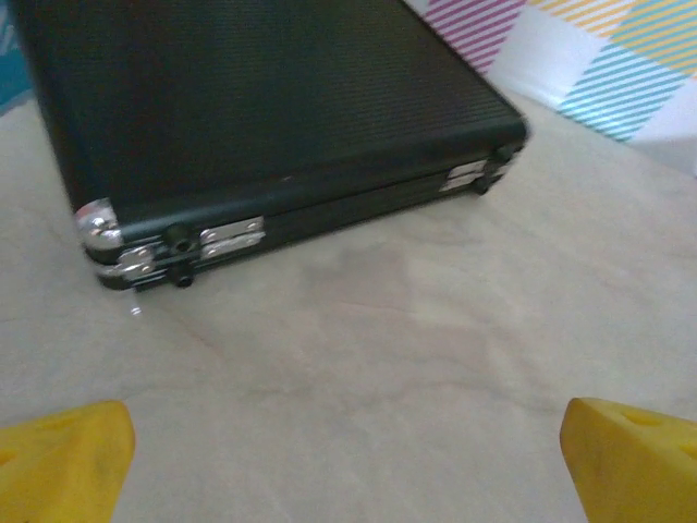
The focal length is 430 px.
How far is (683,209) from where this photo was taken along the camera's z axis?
1.375 ft

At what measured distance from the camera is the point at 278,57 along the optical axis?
0.886ft

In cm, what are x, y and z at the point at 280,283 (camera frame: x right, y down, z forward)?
(-3.7, 1.2, 25.6)

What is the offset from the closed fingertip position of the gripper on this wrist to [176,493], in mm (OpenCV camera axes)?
(-73, 65, 91)

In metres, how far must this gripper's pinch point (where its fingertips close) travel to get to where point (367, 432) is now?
0.137

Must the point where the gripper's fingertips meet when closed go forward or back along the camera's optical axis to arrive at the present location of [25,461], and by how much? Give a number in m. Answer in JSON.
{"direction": "back", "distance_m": 0.026}

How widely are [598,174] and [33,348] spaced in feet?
1.538

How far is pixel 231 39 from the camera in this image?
10.56 inches

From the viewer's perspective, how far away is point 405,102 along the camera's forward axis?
27.8 cm

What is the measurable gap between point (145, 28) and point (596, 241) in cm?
36.7

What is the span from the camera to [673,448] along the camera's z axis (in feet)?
0.224

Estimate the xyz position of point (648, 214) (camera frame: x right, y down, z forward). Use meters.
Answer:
(0.288, -0.046, 0.398)

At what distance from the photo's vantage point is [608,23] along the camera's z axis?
395 millimetres

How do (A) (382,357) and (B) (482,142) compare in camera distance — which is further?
(B) (482,142)

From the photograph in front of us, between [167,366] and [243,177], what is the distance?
10.1cm

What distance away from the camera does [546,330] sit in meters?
0.287

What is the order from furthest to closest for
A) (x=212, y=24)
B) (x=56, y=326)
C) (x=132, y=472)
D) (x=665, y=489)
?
(x=212, y=24), (x=56, y=326), (x=132, y=472), (x=665, y=489)

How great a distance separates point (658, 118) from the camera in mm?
435

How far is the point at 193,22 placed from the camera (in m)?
0.269

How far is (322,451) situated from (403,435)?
44 mm

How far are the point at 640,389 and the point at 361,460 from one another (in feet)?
0.657

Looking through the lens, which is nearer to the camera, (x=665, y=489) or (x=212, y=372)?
(x=665, y=489)

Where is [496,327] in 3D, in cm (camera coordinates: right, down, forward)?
(10.0, 4.2, 27.8)

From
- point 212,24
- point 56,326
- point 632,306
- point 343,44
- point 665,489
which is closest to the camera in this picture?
point 665,489

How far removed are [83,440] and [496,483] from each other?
0.685ft

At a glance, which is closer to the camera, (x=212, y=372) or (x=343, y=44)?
(x=212, y=372)

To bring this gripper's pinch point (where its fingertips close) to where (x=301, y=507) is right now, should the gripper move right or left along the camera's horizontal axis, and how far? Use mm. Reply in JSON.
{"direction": "left", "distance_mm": 20}
